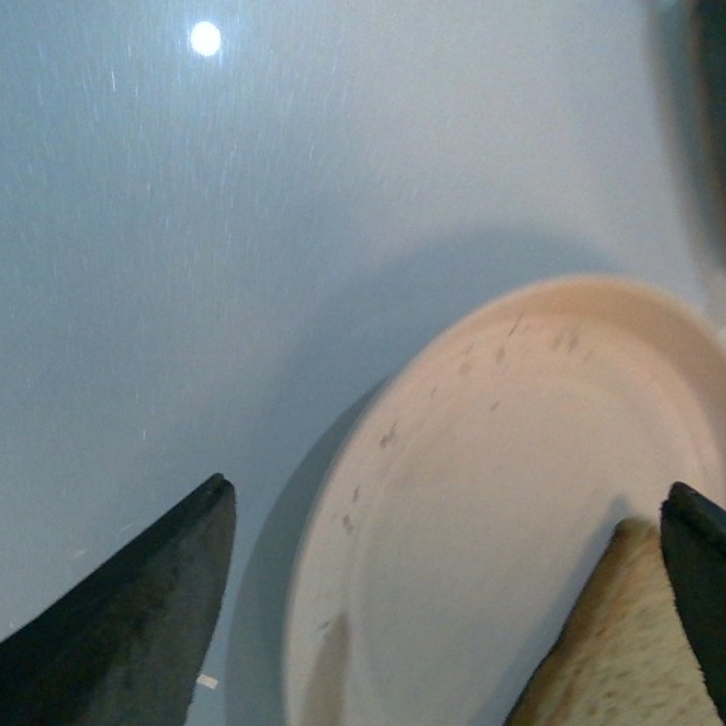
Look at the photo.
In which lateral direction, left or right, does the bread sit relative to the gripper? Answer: right
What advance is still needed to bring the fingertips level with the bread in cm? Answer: 5.3 cm
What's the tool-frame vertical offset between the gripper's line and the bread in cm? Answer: down 12.6 cm
